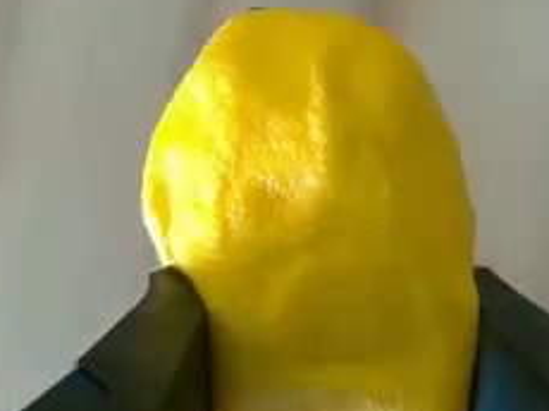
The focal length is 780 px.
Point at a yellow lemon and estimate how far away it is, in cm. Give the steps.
Location: (306, 189)
Opposite edges: (205, 297), (470, 218)
Apparent size = √((470 - 205)² + (297 - 218)²) = 277 px
True size ≈ 3.2 cm
Depth = focal length · true size / apparent size = 780 · 3.2 / 277 = 9.0 cm
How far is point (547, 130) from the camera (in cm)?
17.7
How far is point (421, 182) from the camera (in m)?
0.087
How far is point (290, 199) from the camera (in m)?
0.086
